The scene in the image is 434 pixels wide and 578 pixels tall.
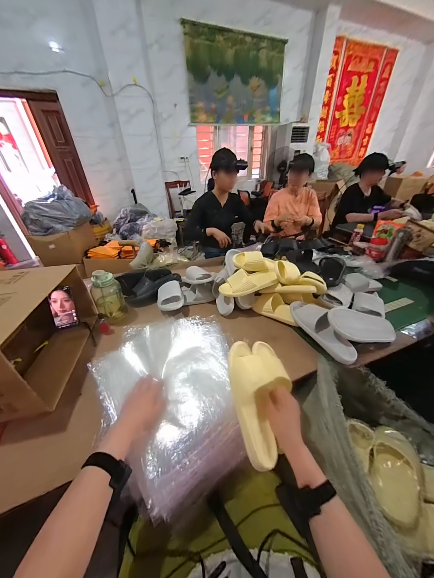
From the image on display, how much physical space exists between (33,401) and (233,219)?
1.69m

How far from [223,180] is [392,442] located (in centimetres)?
149.7

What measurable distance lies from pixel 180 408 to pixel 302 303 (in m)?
0.58

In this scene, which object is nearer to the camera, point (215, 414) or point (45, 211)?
point (215, 414)

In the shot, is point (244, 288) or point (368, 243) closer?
point (244, 288)

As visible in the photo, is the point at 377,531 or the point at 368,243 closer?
the point at 377,531

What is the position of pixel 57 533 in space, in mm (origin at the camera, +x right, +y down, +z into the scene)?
(-207, 317, 253)

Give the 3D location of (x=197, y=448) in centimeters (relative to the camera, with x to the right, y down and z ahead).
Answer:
(-4.4, 35.2, 43.2)

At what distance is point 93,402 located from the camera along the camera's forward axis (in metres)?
0.56

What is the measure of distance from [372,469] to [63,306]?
1.15 m

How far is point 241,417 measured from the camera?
1.354ft

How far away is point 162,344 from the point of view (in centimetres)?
65.8

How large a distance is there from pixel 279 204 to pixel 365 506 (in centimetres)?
175.8

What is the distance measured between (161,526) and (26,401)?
1.357 ft

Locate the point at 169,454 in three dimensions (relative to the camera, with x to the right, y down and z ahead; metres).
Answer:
(-0.103, 0.358, 0.421)

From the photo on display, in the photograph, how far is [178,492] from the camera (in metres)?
0.39

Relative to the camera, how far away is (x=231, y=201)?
1625 mm

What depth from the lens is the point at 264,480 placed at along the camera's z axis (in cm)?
48.2

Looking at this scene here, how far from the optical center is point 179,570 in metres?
0.37

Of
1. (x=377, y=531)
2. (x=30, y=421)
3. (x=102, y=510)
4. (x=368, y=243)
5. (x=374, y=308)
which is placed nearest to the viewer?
(x=102, y=510)

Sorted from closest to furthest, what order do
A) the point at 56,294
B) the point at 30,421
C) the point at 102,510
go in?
the point at 102,510 → the point at 30,421 → the point at 56,294

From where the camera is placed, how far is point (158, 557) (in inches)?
15.17

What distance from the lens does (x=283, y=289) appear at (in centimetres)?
79.8
